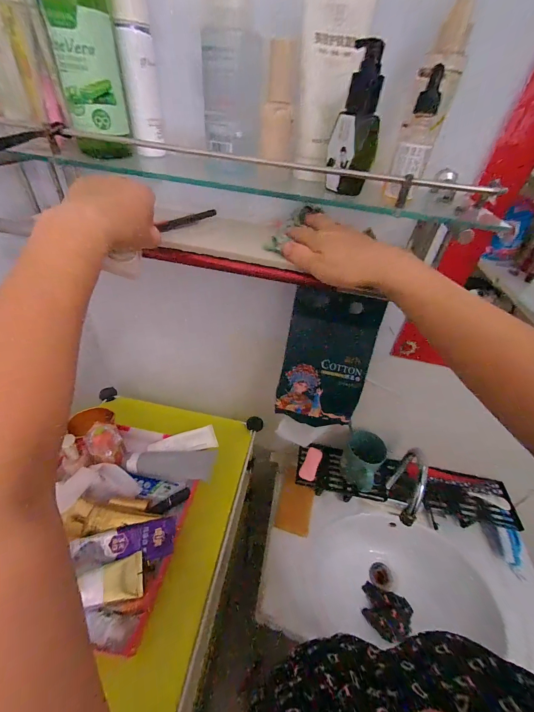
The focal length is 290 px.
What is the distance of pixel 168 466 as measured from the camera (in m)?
0.526

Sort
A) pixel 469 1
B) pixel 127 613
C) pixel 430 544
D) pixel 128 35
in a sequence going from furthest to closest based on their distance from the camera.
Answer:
pixel 430 544
pixel 127 613
pixel 128 35
pixel 469 1

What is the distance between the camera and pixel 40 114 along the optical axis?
321 mm

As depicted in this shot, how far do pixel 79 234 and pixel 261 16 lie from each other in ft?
0.869

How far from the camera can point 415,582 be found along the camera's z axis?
648 millimetres

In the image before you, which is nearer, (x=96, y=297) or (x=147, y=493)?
(x=147, y=493)

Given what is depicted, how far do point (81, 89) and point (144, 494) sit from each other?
544mm

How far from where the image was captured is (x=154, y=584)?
0.396 meters

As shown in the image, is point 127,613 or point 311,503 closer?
point 127,613

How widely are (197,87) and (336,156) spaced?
0.168m

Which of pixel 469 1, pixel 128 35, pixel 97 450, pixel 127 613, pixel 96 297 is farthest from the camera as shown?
pixel 96 297

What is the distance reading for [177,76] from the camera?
30.8 centimetres

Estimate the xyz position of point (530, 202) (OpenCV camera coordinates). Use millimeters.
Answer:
(303, -177, 330)

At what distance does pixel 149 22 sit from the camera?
28.8cm

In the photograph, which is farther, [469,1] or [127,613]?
[127,613]

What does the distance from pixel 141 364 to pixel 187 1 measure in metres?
0.581

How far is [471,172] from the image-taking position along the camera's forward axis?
13.90 inches

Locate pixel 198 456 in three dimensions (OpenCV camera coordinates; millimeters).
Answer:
(-127, 188, 536)

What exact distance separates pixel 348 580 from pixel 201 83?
0.899 metres

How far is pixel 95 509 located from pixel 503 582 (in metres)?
0.820

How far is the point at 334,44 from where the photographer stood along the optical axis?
28.0cm

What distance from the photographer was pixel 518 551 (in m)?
0.642

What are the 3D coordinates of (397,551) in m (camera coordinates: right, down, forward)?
(0.309, 0.461, 0.677)
